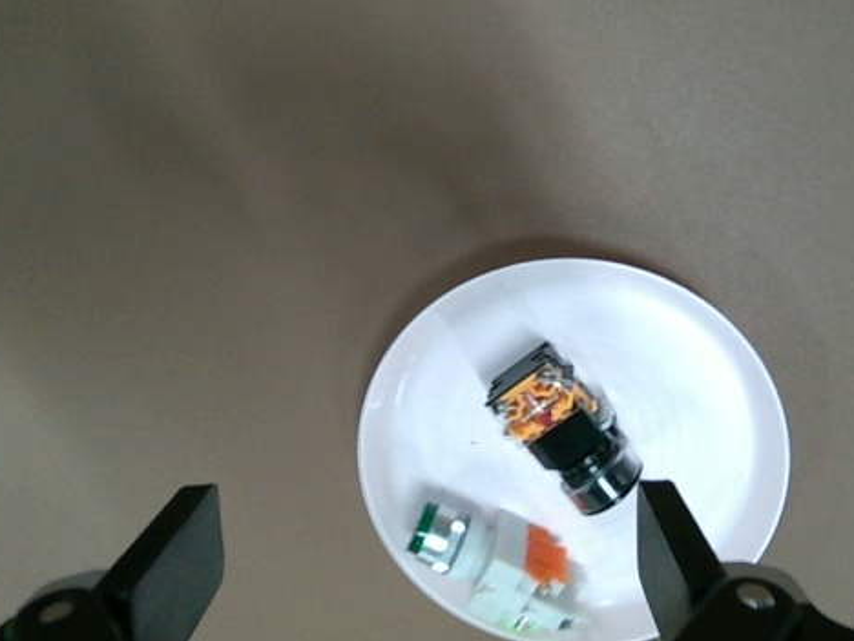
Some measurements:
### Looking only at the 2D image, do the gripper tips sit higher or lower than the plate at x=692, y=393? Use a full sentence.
The gripper tips are lower in the 2D image.

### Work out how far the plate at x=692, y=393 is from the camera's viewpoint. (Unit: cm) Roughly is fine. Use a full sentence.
From where the picture was taken, the plate at x=692, y=393 is about 30 centimeters away.

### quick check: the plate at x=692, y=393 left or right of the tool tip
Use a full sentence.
To reach the plate at x=692, y=393, the hand has to go right.

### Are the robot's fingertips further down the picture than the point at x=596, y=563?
No.

